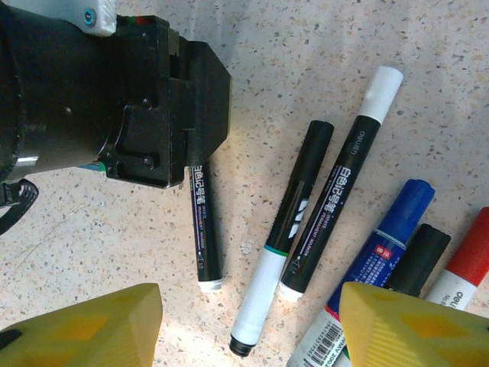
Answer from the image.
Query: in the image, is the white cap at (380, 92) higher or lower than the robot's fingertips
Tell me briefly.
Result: In the image, the white cap at (380, 92) appears higher than the robot's fingertips.
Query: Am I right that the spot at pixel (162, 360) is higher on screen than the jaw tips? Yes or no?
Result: No.
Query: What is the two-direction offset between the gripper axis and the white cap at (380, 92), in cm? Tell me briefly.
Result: Roughly 7.4 centimetres to the right and 4.6 centimetres up.
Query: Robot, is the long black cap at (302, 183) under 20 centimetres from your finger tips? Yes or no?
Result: yes
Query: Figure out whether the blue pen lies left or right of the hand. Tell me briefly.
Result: That's right.
